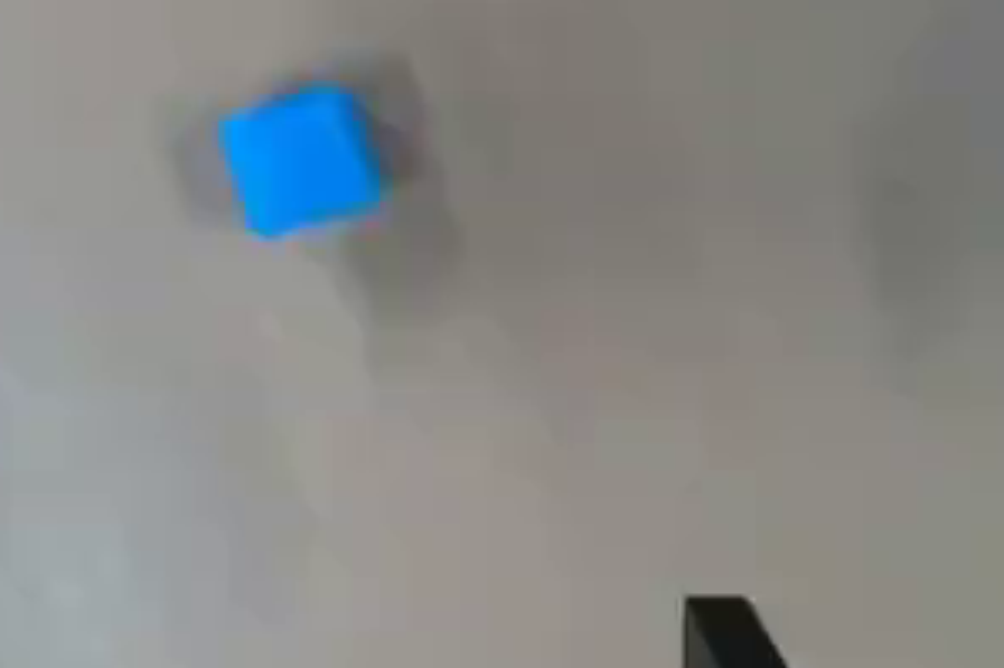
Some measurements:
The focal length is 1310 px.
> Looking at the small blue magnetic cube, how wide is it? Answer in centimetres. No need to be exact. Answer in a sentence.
That'd be about 2 cm.
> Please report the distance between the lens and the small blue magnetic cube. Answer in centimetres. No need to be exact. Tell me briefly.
Depth: 20 cm.
